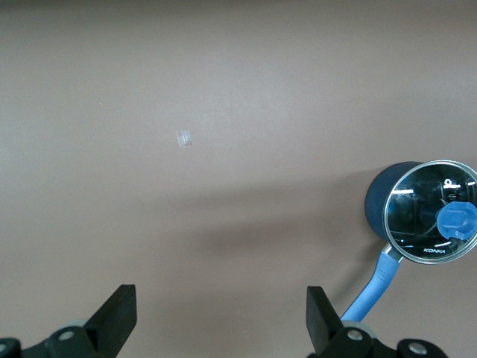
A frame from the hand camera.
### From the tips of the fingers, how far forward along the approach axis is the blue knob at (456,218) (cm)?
approx. 25.1 cm

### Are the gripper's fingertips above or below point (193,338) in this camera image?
above

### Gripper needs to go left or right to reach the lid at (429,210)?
right

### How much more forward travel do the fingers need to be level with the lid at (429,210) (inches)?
approx. 11.4 in

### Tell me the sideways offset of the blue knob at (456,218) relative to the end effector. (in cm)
32.3 cm right

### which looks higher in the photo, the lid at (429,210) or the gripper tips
the lid at (429,210)

